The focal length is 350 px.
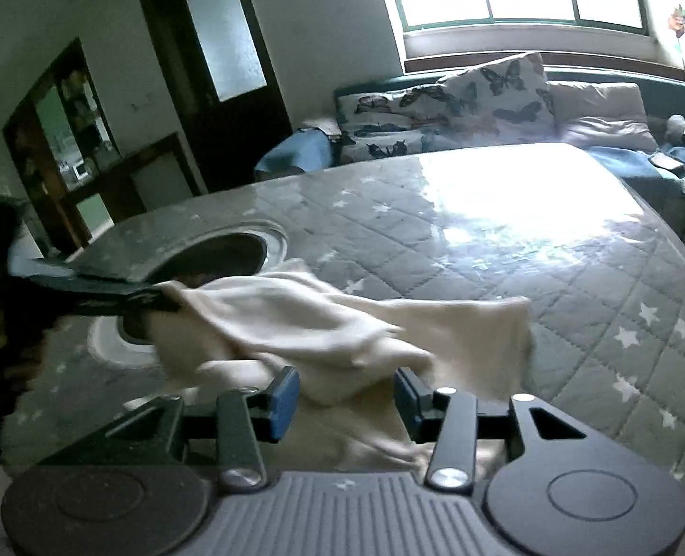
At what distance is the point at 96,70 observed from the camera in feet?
6.457

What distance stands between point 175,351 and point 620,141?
187.2 cm

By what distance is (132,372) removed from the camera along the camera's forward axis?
1.028ft

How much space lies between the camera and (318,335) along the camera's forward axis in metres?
0.197

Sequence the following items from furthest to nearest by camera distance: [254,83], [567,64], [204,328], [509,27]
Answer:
1. [254,83]
2. [509,27]
3. [567,64]
4. [204,328]

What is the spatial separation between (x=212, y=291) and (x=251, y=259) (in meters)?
0.175

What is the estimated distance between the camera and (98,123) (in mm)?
2446

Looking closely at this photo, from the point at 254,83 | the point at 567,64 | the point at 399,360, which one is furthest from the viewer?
the point at 254,83

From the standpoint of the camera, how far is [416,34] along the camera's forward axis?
2.016 meters

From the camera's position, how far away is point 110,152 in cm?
223.6

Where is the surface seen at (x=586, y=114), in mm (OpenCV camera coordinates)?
(1230, -845, 1333)

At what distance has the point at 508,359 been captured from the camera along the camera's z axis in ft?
0.626

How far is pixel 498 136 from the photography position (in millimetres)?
1527

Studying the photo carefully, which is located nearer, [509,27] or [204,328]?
[204,328]

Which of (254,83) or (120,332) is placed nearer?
(120,332)

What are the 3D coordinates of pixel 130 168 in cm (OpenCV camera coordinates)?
(-148.1, -77.9, 205.9)

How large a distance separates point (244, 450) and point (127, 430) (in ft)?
0.102

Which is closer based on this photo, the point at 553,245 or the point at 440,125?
the point at 553,245

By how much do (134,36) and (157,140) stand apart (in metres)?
0.888

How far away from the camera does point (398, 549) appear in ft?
0.132

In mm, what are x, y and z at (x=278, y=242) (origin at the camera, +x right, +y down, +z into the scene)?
(-86, -48, 470)

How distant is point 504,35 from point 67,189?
468.2cm

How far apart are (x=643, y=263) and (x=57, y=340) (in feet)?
2.561
